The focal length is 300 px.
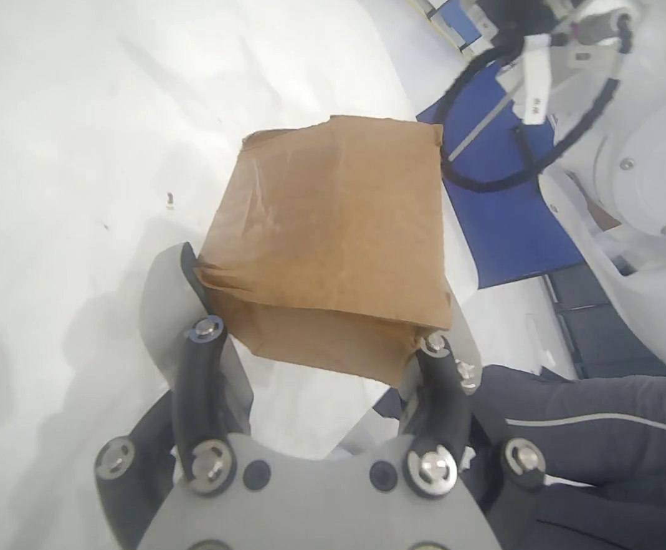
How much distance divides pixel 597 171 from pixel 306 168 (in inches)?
6.38

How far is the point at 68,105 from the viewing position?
159 mm

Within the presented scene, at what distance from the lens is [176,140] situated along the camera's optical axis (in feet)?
0.669

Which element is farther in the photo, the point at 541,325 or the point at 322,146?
the point at 541,325

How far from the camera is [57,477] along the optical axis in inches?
4.67

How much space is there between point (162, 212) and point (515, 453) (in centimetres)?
20.8

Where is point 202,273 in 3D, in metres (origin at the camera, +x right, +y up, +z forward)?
(-0.045, 0.001, 0.103)

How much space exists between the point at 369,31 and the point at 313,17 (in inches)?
7.61

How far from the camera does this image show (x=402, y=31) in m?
2.978

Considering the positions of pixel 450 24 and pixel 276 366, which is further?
pixel 450 24

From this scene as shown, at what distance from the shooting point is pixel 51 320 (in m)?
0.132

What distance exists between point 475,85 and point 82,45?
0.630 meters

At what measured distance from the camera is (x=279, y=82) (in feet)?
1.004

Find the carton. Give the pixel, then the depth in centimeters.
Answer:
[335,234], 9.7 centimeters

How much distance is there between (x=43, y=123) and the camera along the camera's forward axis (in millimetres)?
148

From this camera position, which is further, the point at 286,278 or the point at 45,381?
the point at 45,381

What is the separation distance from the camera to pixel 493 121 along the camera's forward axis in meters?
0.559

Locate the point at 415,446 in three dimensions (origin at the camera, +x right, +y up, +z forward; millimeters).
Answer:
(17, -36, 63)
